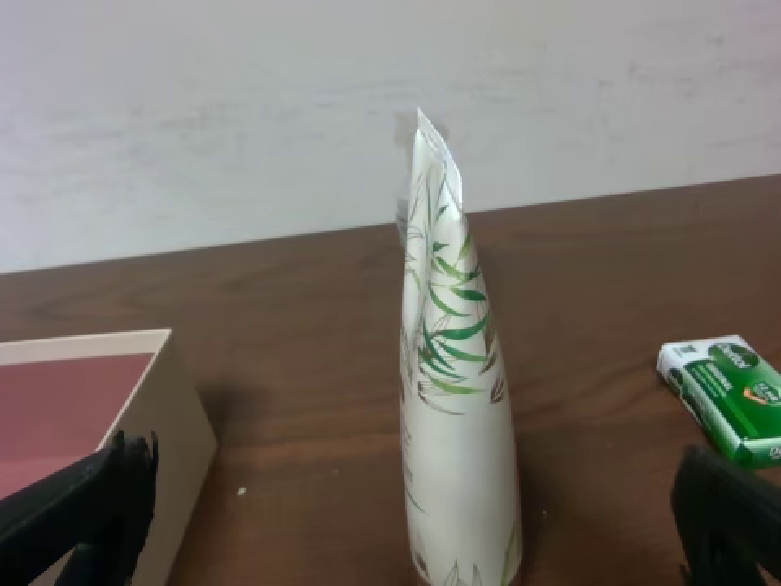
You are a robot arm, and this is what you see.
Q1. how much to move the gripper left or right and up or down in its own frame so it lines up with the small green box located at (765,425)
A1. It's 7.3 inches right and 4.2 inches down in the gripper's frame.

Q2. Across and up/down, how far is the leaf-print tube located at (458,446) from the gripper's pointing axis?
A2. To line the gripper up with the leaf-print tube located at (458,446) in its own frame, it should move 0.6 inches right and 2.0 inches down.

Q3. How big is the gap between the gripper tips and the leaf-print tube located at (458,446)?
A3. roughly 3.4 inches

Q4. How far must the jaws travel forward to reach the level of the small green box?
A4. I'd say 5.9 inches.

